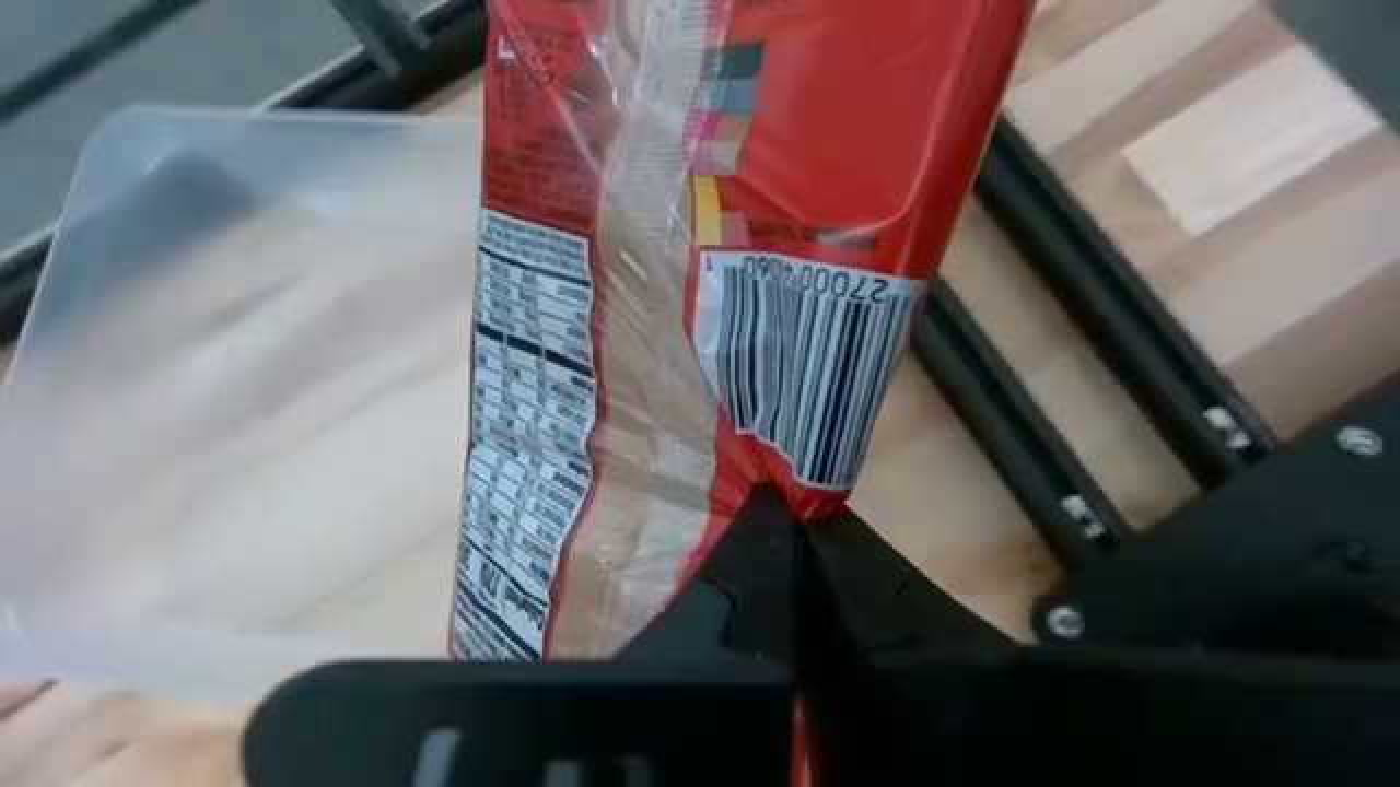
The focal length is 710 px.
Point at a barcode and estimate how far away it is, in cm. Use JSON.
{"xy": [803, 335], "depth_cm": 9.7}
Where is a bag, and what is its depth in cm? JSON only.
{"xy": [736, 141], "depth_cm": 10.2}
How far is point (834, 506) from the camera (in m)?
0.097
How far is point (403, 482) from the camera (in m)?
0.244
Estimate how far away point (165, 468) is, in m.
0.244
